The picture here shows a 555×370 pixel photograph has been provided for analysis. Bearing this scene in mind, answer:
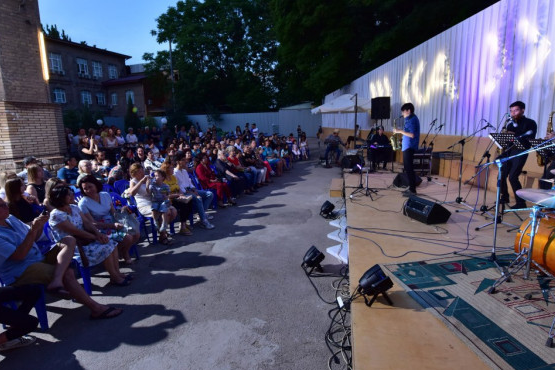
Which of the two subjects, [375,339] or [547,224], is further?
[547,224]

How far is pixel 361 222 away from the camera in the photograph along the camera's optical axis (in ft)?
16.7

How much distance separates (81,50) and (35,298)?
105ft

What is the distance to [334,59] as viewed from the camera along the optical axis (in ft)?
65.4

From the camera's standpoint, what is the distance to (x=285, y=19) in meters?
21.2

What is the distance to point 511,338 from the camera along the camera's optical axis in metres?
2.37

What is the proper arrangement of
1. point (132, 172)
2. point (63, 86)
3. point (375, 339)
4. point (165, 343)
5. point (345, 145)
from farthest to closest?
point (63, 86), point (345, 145), point (132, 172), point (165, 343), point (375, 339)

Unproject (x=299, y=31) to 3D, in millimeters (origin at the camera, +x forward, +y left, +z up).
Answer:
(20956, -1371, 9749)

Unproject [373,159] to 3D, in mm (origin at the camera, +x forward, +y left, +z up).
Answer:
(10033, -2870, 779)

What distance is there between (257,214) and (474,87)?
5.70 meters

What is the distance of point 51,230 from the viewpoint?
395 cm

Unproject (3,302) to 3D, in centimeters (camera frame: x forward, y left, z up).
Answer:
(295, 242, -103)

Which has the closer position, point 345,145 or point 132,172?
point 132,172

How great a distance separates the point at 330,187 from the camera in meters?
9.37

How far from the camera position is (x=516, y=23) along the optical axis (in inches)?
248

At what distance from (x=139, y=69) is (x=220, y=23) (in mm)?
15133

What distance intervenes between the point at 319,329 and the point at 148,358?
1535mm

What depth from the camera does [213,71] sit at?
3075cm

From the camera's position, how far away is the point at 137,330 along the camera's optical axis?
326 cm

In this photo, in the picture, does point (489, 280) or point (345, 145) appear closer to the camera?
point (489, 280)

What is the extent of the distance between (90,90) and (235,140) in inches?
876

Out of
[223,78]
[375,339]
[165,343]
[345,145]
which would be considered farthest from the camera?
[223,78]

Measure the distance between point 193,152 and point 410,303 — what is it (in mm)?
9151
